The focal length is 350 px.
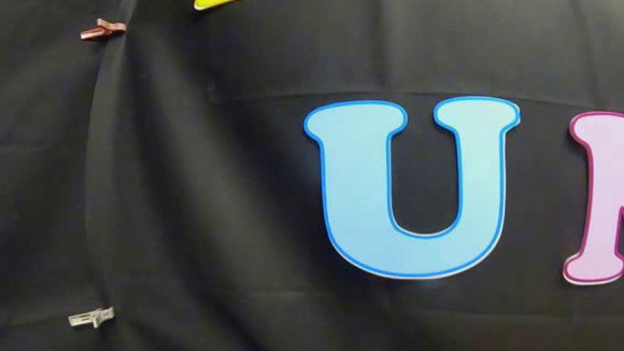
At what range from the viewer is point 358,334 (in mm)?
496

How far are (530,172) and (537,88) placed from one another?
15.1cm

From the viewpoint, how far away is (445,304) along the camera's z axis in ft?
1.488

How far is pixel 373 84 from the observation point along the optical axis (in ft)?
1.703

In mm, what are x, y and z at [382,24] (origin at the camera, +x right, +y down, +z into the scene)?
(111, -293, 520)

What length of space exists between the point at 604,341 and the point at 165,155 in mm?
888

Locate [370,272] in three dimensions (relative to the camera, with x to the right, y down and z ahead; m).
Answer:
(0.089, 0.168, 0.500)

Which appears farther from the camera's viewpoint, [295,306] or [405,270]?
[295,306]

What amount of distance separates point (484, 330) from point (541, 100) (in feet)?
1.351

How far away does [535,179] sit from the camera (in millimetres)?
424

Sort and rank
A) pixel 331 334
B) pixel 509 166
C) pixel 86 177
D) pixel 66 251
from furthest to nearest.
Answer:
pixel 86 177, pixel 66 251, pixel 331 334, pixel 509 166

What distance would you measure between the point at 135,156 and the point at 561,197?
0.783 m

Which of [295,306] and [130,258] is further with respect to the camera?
[130,258]

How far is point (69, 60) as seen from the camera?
60.2 centimetres

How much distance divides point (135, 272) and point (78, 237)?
15.9 cm

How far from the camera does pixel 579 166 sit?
0.400m

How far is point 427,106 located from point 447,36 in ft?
0.476

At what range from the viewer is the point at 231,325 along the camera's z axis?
57.4 centimetres

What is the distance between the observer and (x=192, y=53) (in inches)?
25.54

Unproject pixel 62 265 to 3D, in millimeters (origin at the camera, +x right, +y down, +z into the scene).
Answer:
(-531, 186, 562)

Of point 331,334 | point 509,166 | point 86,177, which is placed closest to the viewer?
point 509,166

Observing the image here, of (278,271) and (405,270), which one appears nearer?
(405,270)

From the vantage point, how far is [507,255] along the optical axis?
0.429 metres
